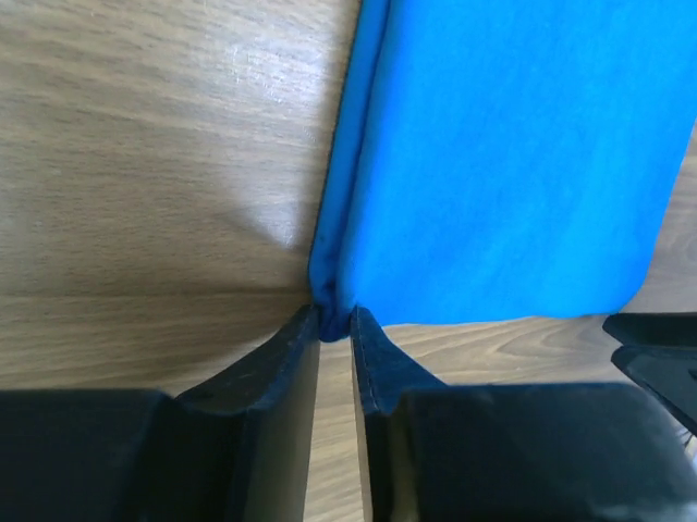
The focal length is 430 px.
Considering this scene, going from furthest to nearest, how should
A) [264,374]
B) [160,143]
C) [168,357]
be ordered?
[168,357]
[160,143]
[264,374]

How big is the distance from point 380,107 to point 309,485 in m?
0.165

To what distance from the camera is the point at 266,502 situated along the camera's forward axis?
7.0 cm

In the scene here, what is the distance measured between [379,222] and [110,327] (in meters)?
0.087

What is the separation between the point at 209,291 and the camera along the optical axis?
130 millimetres

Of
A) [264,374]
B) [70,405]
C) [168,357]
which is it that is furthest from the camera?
[168,357]

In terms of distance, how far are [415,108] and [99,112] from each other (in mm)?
87

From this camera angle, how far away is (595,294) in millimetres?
258

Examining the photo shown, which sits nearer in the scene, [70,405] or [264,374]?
[70,405]

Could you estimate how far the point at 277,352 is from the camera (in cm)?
9.9

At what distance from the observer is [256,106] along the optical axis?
4.58 inches

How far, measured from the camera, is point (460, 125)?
146 millimetres

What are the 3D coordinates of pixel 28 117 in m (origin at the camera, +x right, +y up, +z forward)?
(-0.070, 0.032, 0.091)

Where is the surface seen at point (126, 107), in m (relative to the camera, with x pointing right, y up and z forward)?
(-0.053, 0.038, 0.100)

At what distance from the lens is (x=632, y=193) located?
9.16 inches

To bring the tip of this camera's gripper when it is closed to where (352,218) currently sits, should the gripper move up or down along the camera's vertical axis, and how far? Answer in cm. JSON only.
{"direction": "up", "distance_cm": 3.2}

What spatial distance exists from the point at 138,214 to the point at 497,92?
0.405 feet

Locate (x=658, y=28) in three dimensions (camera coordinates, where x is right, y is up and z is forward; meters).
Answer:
(0.136, 0.106, 0.188)

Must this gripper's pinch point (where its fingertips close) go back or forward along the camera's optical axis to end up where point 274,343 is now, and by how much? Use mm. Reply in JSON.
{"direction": "back", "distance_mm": 43}

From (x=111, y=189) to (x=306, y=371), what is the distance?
0.220 ft

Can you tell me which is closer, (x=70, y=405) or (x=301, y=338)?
(x=70, y=405)

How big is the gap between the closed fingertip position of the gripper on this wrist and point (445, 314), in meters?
0.059

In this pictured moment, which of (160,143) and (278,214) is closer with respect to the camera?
(160,143)

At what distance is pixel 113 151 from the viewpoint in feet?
0.336

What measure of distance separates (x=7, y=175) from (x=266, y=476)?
8.7 centimetres

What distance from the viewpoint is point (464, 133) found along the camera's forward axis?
14.9 centimetres

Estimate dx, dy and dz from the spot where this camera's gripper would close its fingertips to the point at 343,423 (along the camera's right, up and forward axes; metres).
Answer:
(0.002, -0.054, 0.041)
